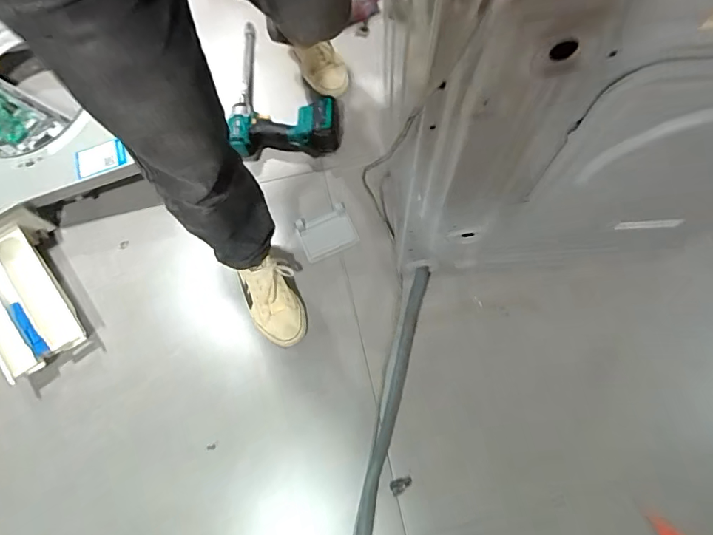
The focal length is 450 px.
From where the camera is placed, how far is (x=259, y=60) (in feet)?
3.861

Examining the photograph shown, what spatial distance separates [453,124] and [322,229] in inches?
23.16

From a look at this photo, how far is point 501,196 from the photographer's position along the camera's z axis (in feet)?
1.861

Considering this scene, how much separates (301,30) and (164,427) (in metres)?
0.764

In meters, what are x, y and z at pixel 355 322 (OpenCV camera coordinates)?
(-0.002, 0.115, 0.930)

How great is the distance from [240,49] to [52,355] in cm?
83.5

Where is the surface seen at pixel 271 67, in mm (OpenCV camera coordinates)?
(-227, -531, 1182)

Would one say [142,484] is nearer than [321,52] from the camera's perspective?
Yes

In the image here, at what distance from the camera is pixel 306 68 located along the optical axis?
106.2cm

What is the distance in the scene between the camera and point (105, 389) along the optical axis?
910mm

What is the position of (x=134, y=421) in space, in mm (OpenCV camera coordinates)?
(-441, 307, 887)

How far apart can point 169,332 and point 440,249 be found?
593mm

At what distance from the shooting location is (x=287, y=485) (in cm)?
83.6

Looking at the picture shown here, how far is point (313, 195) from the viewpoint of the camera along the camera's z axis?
100.2 centimetres

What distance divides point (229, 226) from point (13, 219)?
0.549m

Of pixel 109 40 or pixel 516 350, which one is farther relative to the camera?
pixel 516 350

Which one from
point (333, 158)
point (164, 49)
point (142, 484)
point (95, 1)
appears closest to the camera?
point (95, 1)

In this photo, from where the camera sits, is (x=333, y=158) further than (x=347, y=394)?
Yes

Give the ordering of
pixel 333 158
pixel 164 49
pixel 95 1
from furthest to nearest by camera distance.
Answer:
pixel 333 158
pixel 164 49
pixel 95 1

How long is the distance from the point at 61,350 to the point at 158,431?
0.264 meters

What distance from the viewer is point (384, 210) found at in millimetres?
977

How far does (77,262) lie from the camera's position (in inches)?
38.69

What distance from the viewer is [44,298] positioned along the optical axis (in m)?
0.904
